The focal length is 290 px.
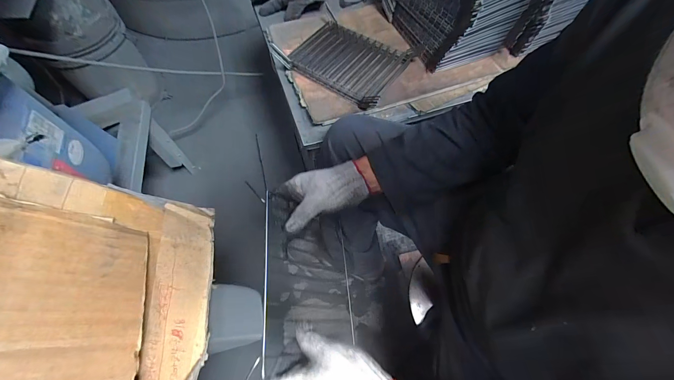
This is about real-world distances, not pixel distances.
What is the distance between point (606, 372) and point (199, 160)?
3.936ft

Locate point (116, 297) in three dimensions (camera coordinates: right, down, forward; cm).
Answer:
(-14.8, 7.2, 19.8)

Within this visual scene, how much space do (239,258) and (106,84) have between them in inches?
33.28

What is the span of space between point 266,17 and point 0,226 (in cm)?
86.0

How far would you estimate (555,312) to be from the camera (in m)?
0.27

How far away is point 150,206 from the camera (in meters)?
0.26

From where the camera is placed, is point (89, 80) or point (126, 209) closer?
point (126, 209)

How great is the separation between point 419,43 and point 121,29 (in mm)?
1051

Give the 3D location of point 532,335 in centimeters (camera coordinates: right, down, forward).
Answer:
(18.9, 14.1, 28.6)

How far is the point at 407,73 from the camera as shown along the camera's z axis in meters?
0.74

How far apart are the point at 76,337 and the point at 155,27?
1.71 metres

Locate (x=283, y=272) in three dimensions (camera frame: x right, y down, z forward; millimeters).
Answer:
(-209, 320, 1147)

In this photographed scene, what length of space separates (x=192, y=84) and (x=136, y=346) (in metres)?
1.32

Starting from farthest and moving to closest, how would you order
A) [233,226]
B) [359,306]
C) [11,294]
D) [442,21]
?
1. [233,226]
2. [359,306]
3. [442,21]
4. [11,294]

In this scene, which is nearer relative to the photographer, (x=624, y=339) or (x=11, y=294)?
(x=11, y=294)

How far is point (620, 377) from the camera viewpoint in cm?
20.8

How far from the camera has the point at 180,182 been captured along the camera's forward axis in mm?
1133

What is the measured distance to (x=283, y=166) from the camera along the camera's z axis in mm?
1082

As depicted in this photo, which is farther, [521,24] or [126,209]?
[521,24]

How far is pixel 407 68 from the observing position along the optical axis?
29.23 inches

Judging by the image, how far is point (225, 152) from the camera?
1.15m

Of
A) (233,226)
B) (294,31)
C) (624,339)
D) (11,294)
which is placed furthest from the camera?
(233,226)

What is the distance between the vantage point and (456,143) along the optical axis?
1.390 feet
